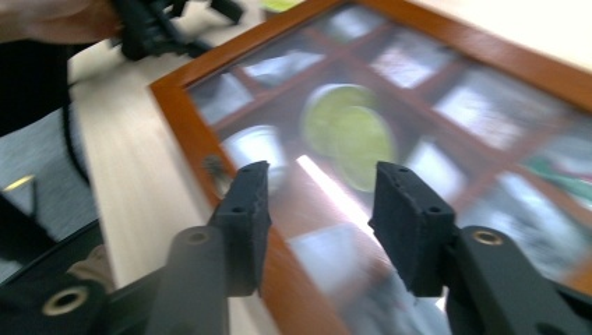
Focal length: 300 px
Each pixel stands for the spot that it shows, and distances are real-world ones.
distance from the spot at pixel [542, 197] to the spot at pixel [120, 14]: 14 inches.
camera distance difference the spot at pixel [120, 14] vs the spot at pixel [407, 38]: 2 inches.
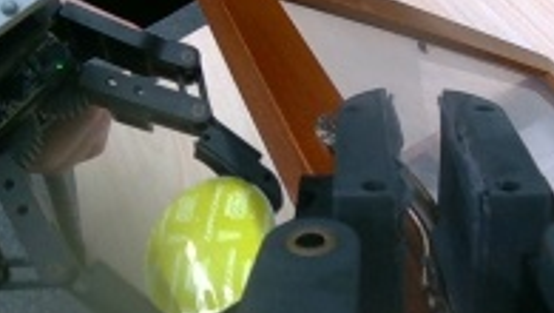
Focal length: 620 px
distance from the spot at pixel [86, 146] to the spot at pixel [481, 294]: 9 inches.
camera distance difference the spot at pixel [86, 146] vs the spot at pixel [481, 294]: 8 inches.
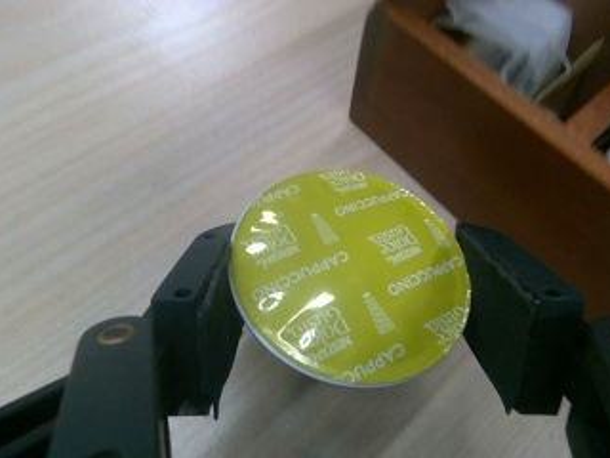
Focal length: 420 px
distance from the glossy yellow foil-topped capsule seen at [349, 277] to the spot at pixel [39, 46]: 7 inches.
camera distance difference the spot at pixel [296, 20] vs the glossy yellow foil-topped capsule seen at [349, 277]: 4 inches.
